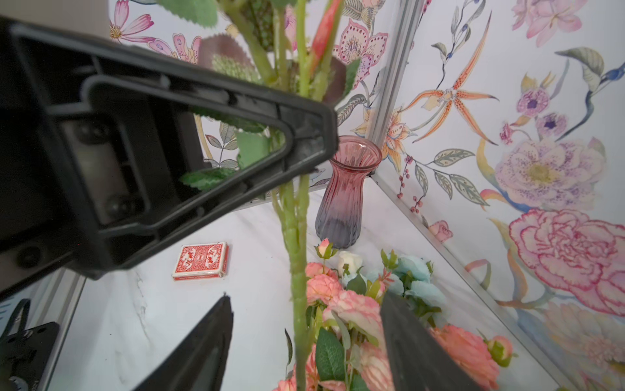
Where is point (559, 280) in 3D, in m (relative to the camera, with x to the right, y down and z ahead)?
(0.396, 0.135, 0.340)

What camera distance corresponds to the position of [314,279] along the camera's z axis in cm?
34.4

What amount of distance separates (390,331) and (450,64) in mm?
513

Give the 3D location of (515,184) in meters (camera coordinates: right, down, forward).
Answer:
(0.357, -0.005, 0.369)

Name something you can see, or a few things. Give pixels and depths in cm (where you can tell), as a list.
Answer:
- tabletop [135,305]: 38.9 cm
- pink glass vase [346,190]
- pink flower stem [298,256]

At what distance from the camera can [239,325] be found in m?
0.37

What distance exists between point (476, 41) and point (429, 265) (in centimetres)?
39.1

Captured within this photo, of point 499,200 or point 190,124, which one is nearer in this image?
point 190,124

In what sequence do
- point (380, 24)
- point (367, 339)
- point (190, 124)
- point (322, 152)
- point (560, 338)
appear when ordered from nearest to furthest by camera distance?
point (322, 152) < point (190, 124) < point (367, 339) < point (560, 338) < point (380, 24)

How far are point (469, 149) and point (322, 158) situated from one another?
490 mm

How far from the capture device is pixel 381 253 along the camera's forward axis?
413 millimetres

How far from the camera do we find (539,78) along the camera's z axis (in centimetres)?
31.8

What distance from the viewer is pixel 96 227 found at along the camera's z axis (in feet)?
0.20

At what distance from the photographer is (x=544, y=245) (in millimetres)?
348

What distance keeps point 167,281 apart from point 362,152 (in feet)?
1.42

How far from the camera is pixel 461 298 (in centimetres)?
41.9

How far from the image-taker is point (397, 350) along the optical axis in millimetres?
86

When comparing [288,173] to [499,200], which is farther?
[499,200]
